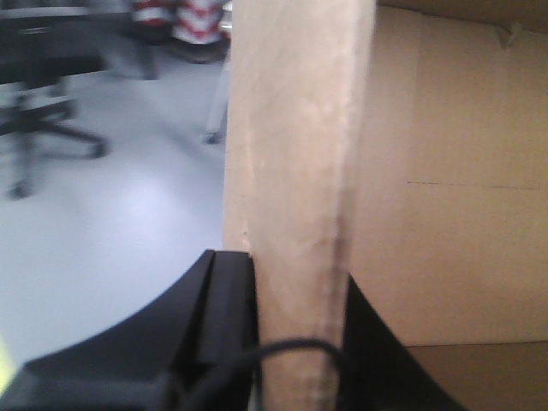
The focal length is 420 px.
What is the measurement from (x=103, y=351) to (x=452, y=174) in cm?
32.5

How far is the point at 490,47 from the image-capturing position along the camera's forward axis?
0.34 meters

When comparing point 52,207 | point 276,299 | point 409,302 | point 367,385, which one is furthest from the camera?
point 52,207

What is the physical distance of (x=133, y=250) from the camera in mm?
1339

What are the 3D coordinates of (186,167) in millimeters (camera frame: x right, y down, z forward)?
(-359, -92, 2001)

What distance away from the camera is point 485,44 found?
0.34 metres

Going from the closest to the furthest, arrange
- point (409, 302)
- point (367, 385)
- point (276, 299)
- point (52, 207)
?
point (367, 385) → point (276, 299) → point (409, 302) → point (52, 207)

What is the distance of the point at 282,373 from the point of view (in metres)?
0.08

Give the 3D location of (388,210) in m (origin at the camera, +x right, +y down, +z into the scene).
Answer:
(0.098, 0.018, 0.331)

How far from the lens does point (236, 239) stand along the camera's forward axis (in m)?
0.16

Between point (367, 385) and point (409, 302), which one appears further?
point (409, 302)

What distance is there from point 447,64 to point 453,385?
23.5 centimetres

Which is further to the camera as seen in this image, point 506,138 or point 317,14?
point 506,138

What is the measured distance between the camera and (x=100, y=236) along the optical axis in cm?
137.0

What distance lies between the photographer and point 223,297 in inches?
3.62

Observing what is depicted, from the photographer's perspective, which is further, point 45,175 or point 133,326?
point 45,175

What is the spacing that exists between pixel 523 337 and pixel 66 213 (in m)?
1.54

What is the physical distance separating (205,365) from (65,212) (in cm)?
167.2

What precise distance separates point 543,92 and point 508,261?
14.0cm

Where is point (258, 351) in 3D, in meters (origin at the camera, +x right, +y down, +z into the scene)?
(-0.001, 0.032, 0.084)

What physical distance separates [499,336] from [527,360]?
0.083 feet

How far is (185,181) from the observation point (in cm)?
189.7

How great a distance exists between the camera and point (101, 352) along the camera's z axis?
63 millimetres
